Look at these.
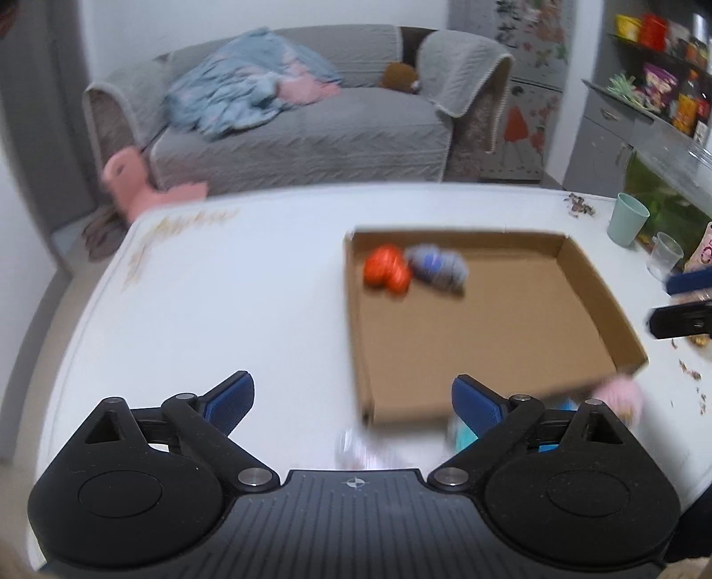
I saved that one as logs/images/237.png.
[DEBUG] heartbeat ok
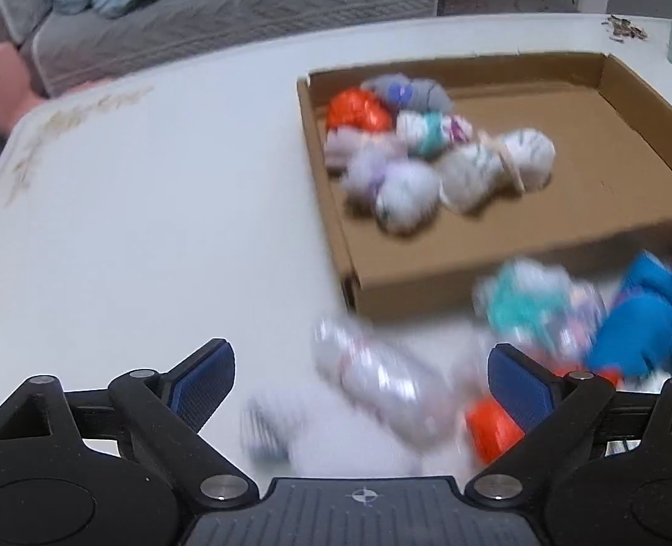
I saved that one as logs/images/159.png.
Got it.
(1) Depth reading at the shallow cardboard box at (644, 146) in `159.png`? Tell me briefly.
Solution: It's about 0.349 meters away.
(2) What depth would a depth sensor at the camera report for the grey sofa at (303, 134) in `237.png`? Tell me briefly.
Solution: It's 1.055 meters away.
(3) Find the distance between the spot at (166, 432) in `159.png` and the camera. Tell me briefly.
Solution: It's about 0.076 meters away.
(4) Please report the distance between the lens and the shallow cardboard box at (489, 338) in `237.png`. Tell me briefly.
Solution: About 0.337 meters.
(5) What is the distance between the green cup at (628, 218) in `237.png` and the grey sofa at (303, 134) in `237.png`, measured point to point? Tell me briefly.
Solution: It's about 1.017 meters.
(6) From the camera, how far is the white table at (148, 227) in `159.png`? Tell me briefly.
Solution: Depth: 0.343 meters.
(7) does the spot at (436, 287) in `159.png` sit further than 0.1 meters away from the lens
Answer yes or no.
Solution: yes
